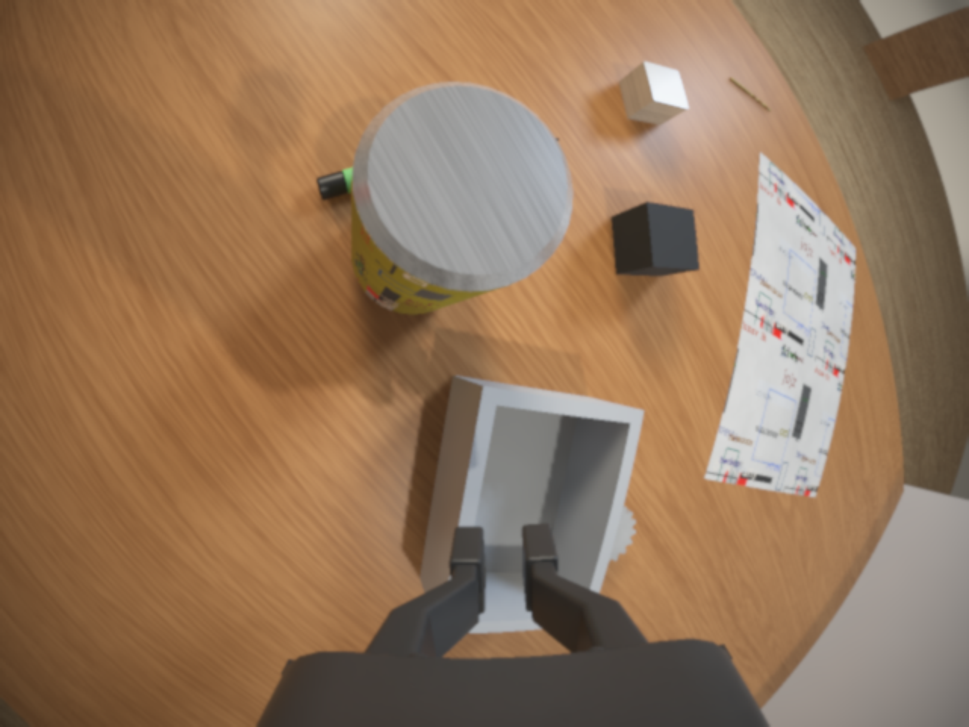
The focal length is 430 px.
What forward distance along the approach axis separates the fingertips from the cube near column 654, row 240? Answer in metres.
0.115
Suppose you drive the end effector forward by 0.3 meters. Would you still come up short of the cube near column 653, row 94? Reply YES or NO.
NO
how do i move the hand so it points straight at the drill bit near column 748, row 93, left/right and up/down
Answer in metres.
0.241 to the right and 0.291 up
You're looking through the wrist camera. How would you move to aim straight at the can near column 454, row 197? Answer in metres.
0.014 to the left and 0.110 up
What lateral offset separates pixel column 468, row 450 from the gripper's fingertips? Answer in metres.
0.015 to the left
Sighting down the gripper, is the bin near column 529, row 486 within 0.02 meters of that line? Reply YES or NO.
NO
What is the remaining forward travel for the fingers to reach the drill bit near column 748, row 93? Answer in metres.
0.221
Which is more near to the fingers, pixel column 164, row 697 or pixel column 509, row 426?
pixel column 509, row 426
